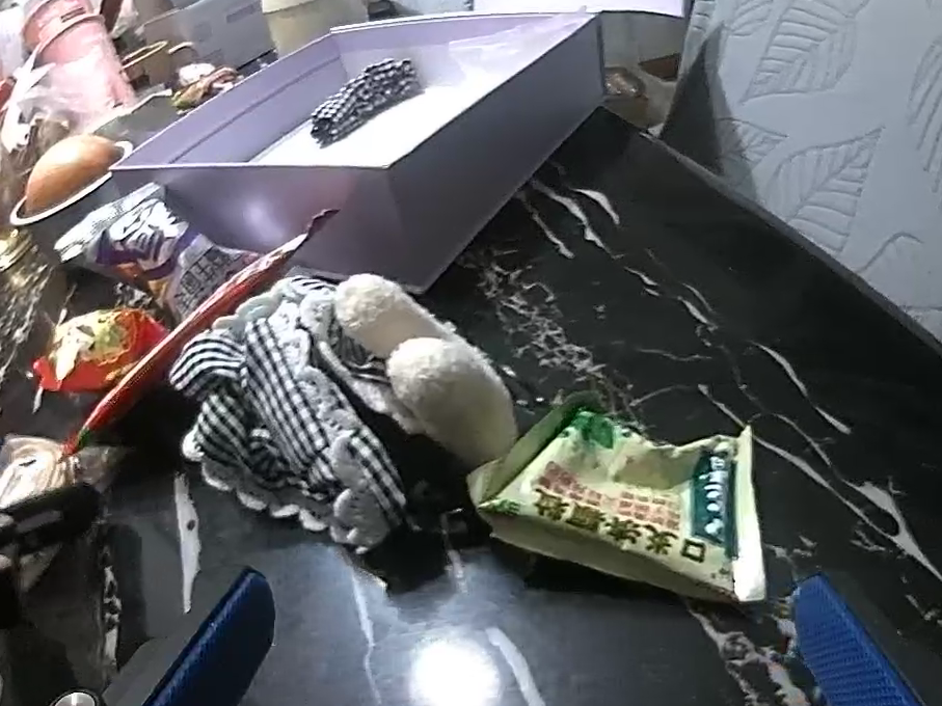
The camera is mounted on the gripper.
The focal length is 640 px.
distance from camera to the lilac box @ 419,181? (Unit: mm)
236 mm or so.
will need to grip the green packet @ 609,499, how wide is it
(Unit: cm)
Around 3.7 cm across.
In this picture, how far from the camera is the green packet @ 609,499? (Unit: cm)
Estimated at 15.7 cm.
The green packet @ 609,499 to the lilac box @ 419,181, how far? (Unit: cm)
~14.8 cm
